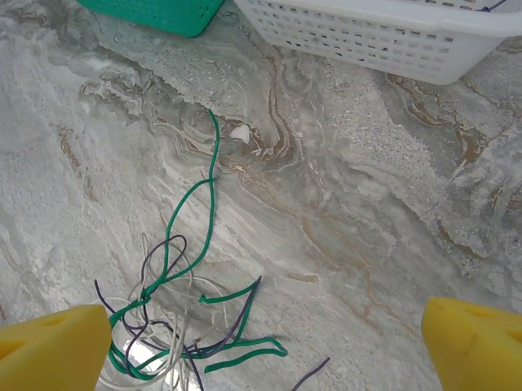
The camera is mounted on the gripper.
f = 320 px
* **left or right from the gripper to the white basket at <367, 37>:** right
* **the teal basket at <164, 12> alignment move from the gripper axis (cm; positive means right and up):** (-9.9, 10.4)
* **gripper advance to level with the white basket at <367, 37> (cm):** 20.0
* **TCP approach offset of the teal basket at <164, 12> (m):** 0.300
